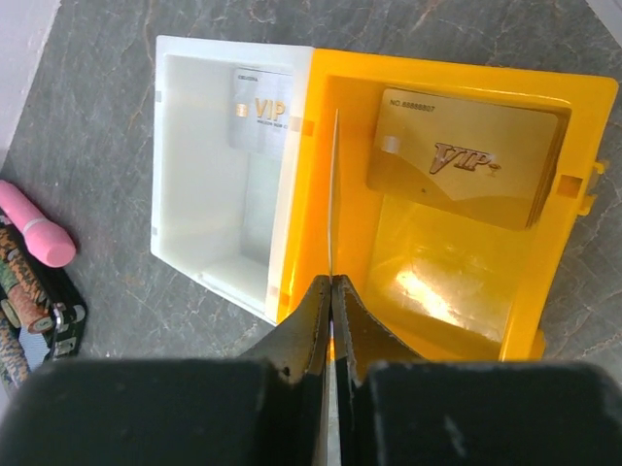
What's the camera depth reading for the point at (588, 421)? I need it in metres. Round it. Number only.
0.03
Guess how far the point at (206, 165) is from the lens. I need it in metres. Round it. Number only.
0.30
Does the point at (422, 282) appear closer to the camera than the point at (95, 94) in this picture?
yes
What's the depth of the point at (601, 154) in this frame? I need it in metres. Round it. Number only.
0.19
